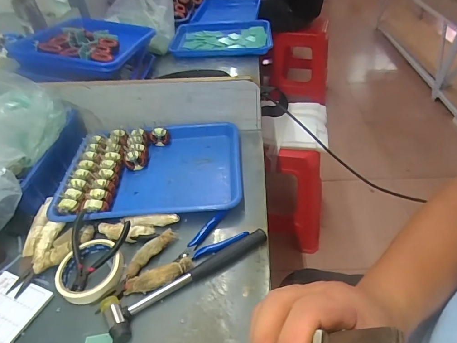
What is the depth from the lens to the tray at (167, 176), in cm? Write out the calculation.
Edges: (61, 180), (241, 166)
Real size across the line of sight ≈ 34.8 cm
Size in pixels = √((241 − 61)² + (180 − 166)²) = 181 px
Focal length ≈ 320 px
Distance from the camera = focal length × real size ÷ size in pixels = 320 × 34.8 ÷ 181 = 61.5 cm
